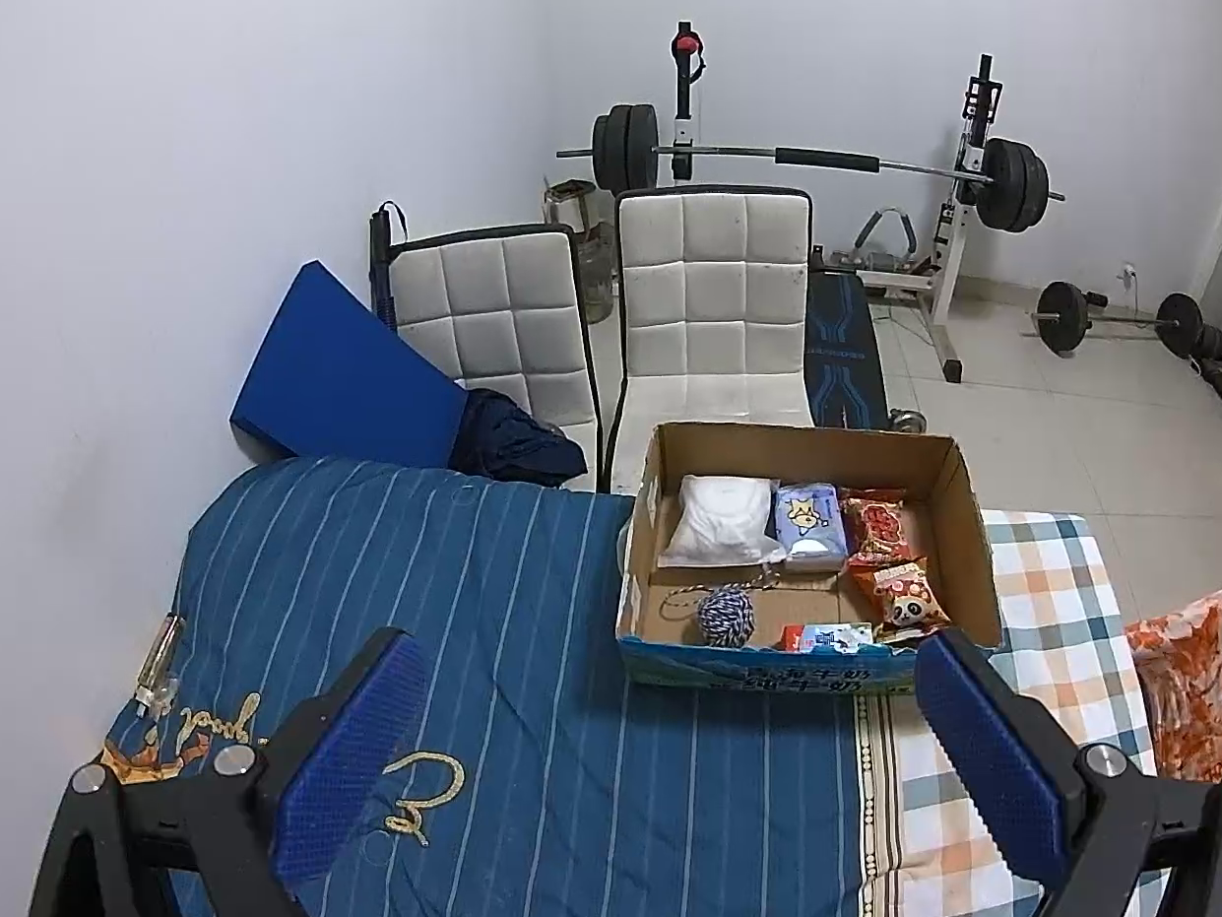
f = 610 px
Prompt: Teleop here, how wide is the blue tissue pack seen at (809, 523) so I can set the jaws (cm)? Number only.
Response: 7.7

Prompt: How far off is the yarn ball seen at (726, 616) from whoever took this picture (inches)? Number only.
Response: 20.9

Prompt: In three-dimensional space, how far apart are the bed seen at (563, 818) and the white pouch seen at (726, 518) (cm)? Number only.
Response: 32.9

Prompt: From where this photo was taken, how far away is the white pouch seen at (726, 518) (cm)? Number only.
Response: 60.0

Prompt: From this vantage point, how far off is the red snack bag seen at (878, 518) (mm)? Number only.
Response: 616

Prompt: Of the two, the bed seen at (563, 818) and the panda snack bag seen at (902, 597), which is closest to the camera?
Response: bed

